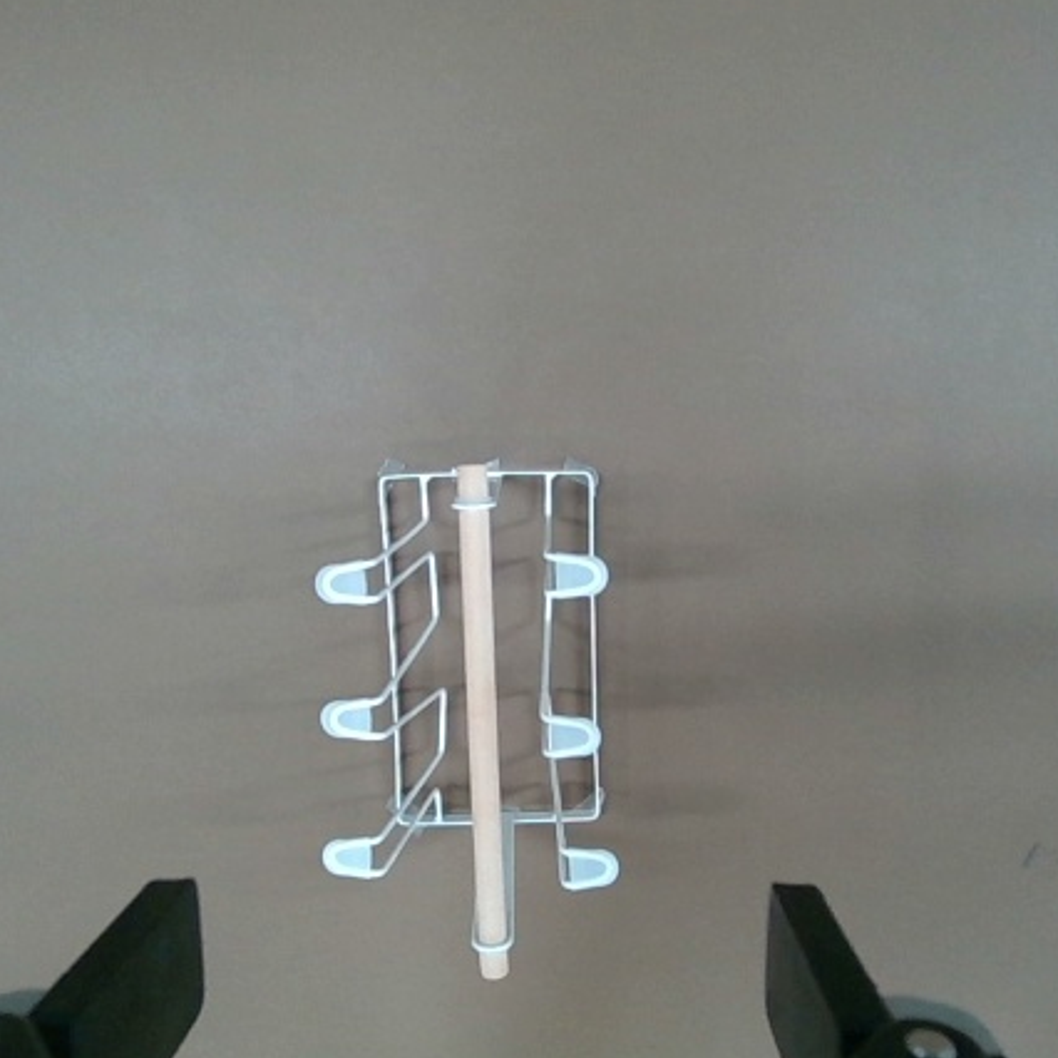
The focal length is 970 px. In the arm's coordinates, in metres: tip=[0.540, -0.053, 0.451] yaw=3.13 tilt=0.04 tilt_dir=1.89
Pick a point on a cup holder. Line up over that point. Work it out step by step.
Cup holder: pixel (473, 714)
Going straight down, the gripper lands at: (519, 585)
Error right in the image ~ -0.021 m
Error up in the image ~ -0.036 m
Image right, in the arm's axes = (cos(yaw), sin(yaw)) = (cos(3.13), sin(3.13)) = (-1.000, 0.012)
Image up, in the arm's axes = (-sin(yaw), cos(yaw)) = (-0.012, -1.000)
Move = error right * image right + error up * image up = -0.021 * (-1.000, 0.012) + (-0.036) * (-0.012, -1.000) = (0.021, 0.036) m
New position = tip + move = (0.540, -0.053) + (0.021, 0.036) = (0.561, -0.017) m
Distance to move = sqrt(0.021**2 + 0.036**2) = 0.042 m
Lined up to begin with (within 0.02 m)? 0.042 >= 0.02, so no
